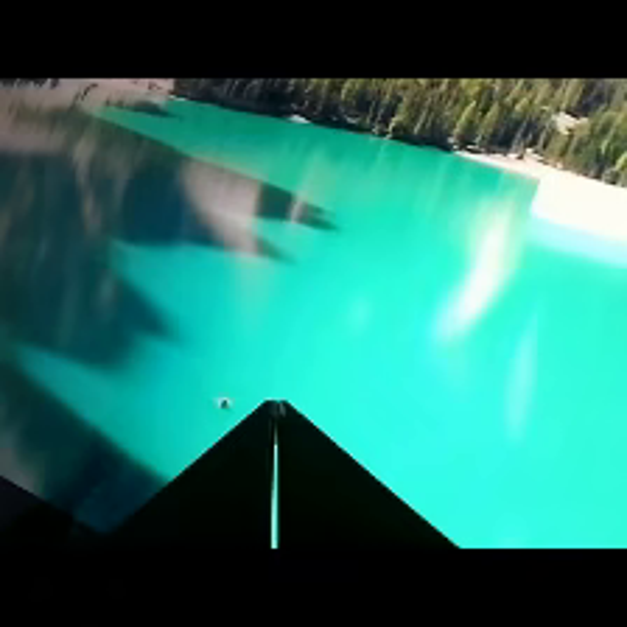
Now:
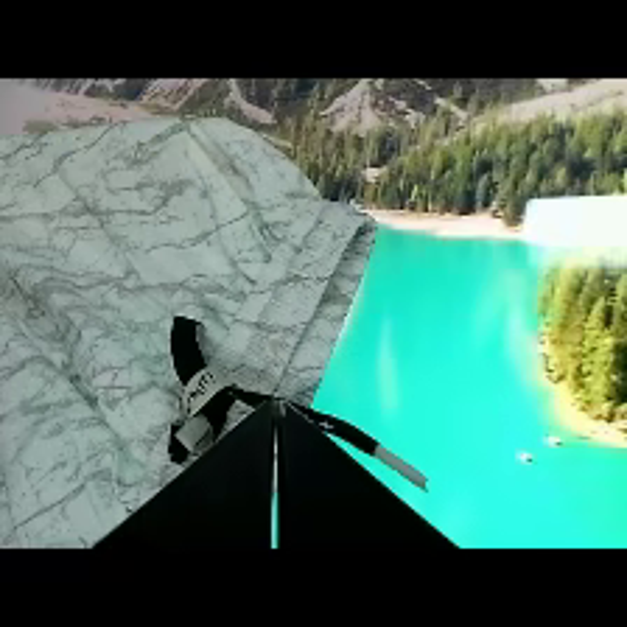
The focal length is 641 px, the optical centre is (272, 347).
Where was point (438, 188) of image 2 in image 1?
out of view
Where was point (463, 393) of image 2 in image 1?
[617, 433]
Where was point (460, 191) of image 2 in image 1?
out of view
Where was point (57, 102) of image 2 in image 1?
out of view
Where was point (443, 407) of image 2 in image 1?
[587, 443]
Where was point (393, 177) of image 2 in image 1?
[593, 138]
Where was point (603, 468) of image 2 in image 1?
out of view
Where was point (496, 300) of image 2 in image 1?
out of view
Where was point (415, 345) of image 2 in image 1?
[569, 358]
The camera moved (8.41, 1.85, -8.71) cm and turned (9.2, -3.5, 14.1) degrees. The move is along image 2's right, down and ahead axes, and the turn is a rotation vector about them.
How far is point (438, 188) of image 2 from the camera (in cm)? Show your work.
In image 1: out of view, so can't triangulate
Depth ≈ 42.2 cm
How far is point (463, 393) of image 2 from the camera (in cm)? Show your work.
In image 1: (617, 433)
Lens distortion: small
With the camera's turn undone = (617, 433) rotated by (-9.2, 3.5, -14.1) degrees = (703, 446)
Disparity in x = 703 - 463 = 240 px
Pixels from centre = 703 - 272 = 431 px
Depth = (focal length * move right - pixels from centre * move ahead) / disparity = (641 * 8.41 - 431 * (-8.71)) / 240 = (5390.81 - (-3754.01)) / 240 = 9144.82 / 240 = 38.1 cm
